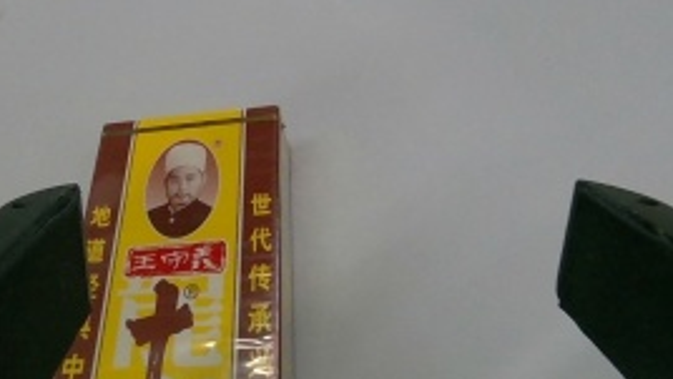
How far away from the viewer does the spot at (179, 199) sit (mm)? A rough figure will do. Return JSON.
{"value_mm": 153}
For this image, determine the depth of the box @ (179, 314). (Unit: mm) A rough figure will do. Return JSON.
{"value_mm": 136}
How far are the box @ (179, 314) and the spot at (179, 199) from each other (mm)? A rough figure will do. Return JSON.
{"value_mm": 34}
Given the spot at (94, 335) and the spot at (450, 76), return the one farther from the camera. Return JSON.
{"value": "spot at (450, 76)"}
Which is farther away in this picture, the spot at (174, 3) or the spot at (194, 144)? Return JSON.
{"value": "spot at (174, 3)"}
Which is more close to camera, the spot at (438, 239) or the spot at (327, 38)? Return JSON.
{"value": "spot at (438, 239)"}
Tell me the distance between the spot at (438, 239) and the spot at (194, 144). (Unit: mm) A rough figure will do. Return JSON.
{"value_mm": 79}
